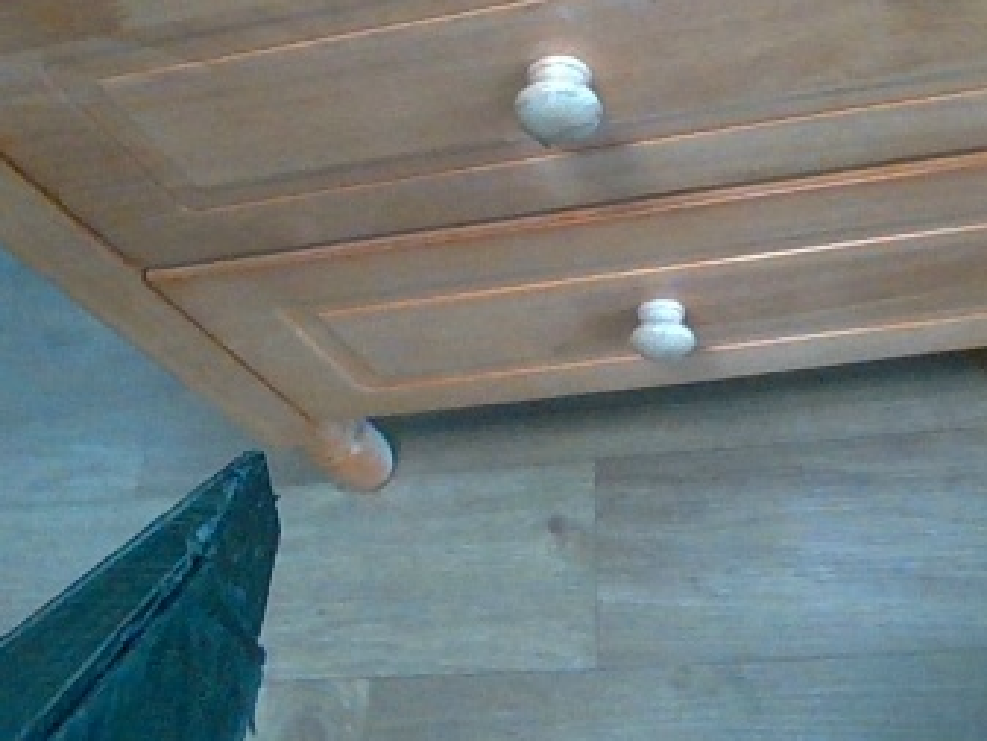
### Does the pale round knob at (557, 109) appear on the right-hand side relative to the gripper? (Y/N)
N

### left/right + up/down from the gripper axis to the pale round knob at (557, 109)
3.0 cm left; 6.5 cm down

